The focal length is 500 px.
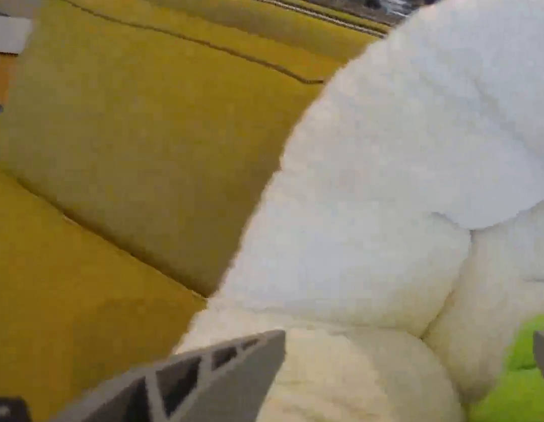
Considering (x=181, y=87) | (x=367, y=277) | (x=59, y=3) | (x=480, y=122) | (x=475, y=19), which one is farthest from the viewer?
(x=59, y=3)

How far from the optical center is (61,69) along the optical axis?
0.744m

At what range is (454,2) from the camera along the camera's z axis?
261 millimetres

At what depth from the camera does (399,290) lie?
326 millimetres

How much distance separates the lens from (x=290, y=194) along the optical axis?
0.329m

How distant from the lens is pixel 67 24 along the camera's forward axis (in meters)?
0.772

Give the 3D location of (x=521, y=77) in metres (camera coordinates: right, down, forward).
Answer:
(0.130, -0.073, 0.238)

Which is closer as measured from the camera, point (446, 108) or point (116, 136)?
point (446, 108)

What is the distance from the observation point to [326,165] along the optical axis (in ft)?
1.043

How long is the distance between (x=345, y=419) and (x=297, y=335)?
0.056m

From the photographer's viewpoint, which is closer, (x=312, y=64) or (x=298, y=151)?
(x=298, y=151)

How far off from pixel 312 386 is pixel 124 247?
15.89 inches

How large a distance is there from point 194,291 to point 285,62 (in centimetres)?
28.1

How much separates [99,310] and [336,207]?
0.916 ft

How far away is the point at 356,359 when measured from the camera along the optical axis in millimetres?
297

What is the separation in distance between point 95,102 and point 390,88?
503mm

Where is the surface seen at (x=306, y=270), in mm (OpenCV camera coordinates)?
(19, 38, 313)

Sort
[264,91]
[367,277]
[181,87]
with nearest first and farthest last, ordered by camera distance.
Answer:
[367,277], [264,91], [181,87]

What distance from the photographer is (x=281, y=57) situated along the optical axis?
0.602 m

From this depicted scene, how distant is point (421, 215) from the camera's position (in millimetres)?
330

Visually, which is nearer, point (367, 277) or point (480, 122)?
point (480, 122)

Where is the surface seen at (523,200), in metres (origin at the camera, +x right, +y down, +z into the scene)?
(0.176, -0.007, 0.322)

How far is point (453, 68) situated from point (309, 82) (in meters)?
0.308
